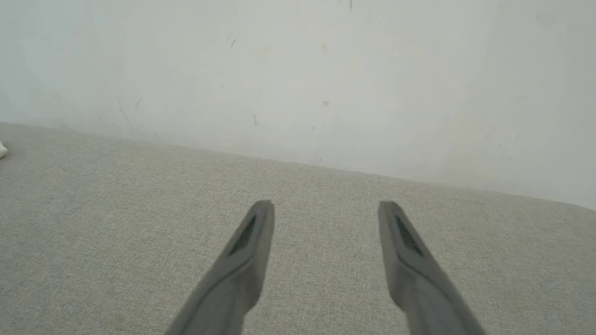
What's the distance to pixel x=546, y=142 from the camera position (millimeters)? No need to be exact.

That's 494 mm.

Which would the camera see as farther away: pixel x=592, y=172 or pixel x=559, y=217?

The more distant is pixel x=592, y=172.

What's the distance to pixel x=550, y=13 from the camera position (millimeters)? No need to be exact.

Depth: 401 mm.

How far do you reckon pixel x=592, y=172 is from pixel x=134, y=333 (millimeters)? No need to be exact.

664 mm or so.

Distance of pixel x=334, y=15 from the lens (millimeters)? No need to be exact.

Roughly 473 mm.

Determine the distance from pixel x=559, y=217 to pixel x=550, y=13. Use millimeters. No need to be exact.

They're about 268 mm apart.

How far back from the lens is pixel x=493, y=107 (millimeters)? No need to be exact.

About 486 mm from the camera.

